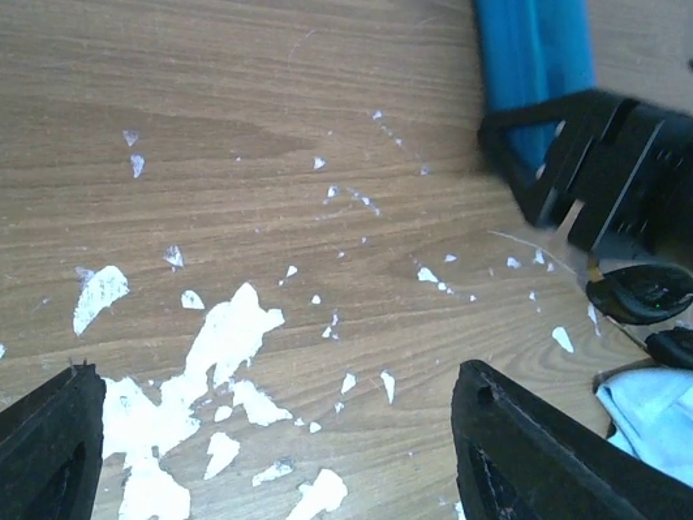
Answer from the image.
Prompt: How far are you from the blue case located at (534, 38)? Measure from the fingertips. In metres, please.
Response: 0.260

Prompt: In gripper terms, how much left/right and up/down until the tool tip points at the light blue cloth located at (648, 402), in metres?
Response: right 0.240 and down 0.179

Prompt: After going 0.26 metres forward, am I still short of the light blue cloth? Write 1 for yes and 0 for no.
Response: 0

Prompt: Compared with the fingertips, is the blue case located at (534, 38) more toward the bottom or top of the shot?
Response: top

